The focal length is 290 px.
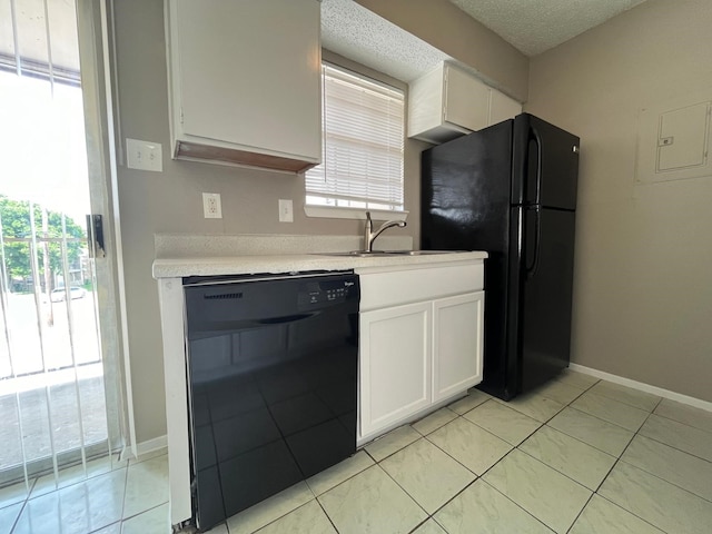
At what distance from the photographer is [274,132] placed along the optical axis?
126 centimetres

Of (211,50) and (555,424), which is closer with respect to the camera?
(211,50)

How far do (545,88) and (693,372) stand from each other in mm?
2199

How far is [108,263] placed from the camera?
1.23 metres

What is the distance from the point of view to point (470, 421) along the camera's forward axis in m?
1.56

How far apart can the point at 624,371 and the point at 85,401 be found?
10.1 feet

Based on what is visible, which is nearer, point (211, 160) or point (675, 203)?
point (211, 160)

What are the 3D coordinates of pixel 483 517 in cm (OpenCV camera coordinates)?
(45, 88, 101)

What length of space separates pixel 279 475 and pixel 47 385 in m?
0.96

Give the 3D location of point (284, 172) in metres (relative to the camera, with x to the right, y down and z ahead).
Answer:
(-0.40, -0.52, 1.60)

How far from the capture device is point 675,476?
1188 mm

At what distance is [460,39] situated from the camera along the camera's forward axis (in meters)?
1.83

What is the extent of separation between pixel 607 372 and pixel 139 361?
114 inches

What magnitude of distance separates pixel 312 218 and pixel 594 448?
6.03ft

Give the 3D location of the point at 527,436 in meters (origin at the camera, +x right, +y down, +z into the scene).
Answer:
(0.86, 0.84, 1.43)

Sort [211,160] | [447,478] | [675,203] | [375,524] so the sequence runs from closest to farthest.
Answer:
1. [375,524]
2. [447,478]
3. [211,160]
4. [675,203]

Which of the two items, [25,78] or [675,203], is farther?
[675,203]

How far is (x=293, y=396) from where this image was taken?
3.31 ft

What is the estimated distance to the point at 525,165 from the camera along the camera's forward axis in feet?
5.19

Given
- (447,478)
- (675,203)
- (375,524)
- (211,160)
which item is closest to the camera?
(375,524)

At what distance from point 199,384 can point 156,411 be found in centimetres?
77

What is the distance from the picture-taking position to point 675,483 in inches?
45.4

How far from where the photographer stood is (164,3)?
1.21m
